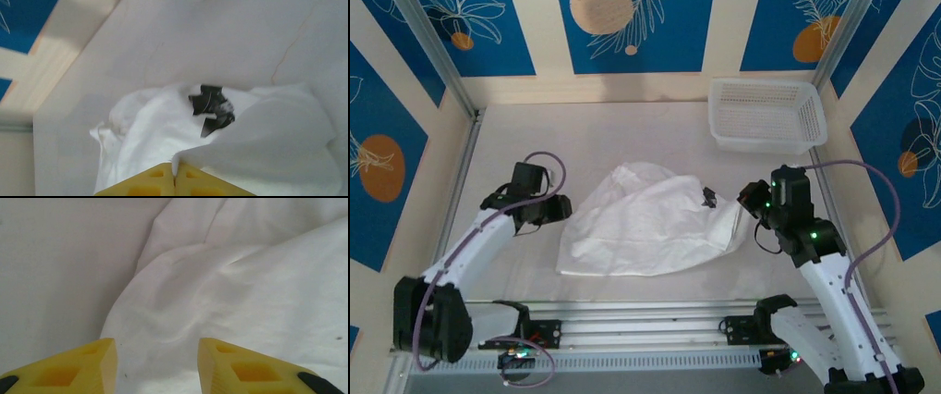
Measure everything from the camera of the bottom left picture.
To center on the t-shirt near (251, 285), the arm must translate right.
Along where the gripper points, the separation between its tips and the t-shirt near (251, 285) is 10 cm.
